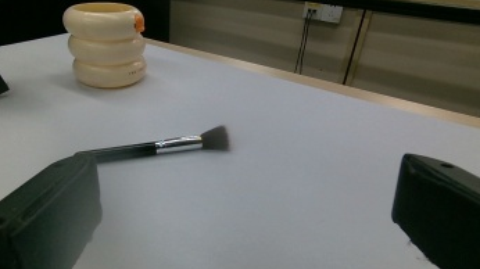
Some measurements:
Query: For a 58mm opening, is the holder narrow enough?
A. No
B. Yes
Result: A
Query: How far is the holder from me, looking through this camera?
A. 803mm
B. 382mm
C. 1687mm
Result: B
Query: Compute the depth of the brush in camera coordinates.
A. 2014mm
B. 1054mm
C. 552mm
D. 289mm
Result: D
